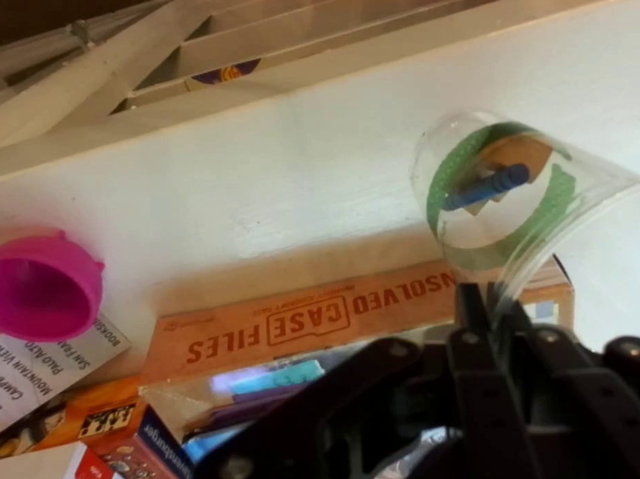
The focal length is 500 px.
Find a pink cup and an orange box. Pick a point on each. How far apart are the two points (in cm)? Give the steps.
Pink cup: pixel (33, 288), depth ≈ 27.8 cm
Orange box: pixel (324, 301), depth ≈ 30.2 cm
Offset in the image plane ≈ 15.7 cm
Depth offset = 30.2 - 27.8 = 2.4 cm
Straight-line distance = √(offset in the image plane² + depth offset²) = √(15.7² + 2.4²) = 15.9 cm
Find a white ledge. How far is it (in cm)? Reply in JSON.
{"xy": [254, 178], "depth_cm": 26.9}
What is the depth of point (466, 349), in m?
0.122
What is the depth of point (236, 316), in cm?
30.5
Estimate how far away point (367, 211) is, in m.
0.290
